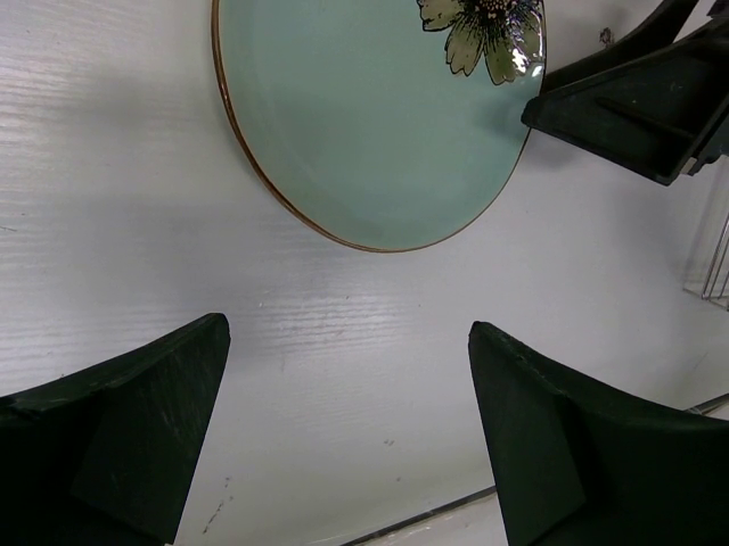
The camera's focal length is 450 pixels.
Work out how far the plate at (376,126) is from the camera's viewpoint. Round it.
Roughly 0.25 metres.
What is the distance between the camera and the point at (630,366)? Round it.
Depth: 0.48 metres.
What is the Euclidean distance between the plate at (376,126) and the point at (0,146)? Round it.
Estimated: 0.17 metres.
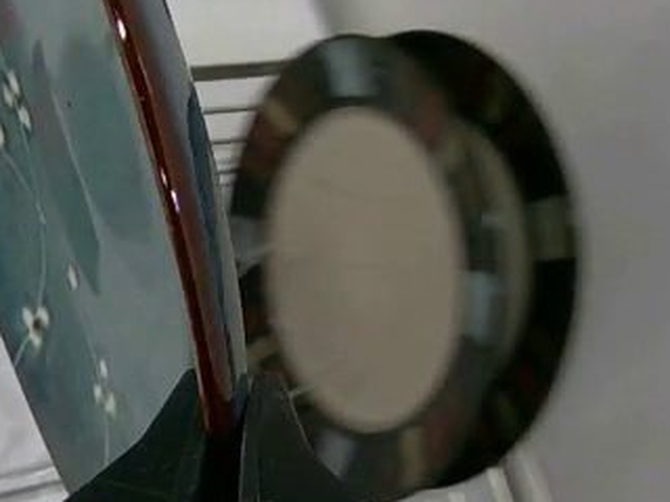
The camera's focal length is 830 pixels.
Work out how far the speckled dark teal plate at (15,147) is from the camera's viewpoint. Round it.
Roughly 0.21 metres.
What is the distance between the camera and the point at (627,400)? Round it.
Depth: 0.43 metres.
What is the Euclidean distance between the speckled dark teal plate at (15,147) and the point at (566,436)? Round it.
Estimated: 0.37 metres.
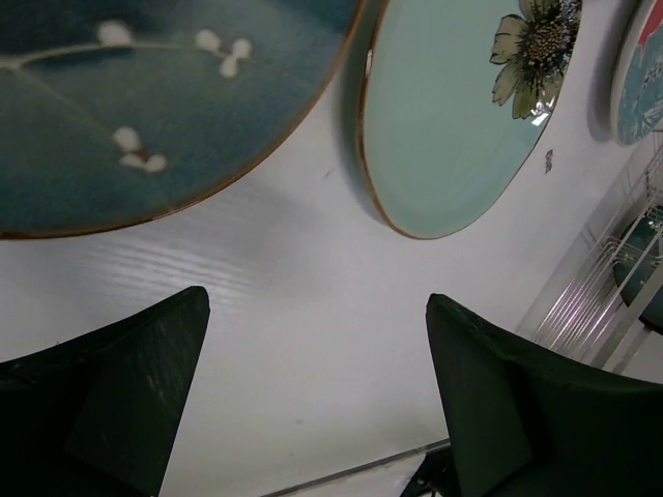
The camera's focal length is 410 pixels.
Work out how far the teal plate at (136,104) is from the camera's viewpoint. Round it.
Roughly 0.14 metres.
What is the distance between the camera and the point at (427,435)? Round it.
Depth: 0.56 metres.
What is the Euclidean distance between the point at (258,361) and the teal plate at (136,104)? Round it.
Estimated: 0.18 metres.
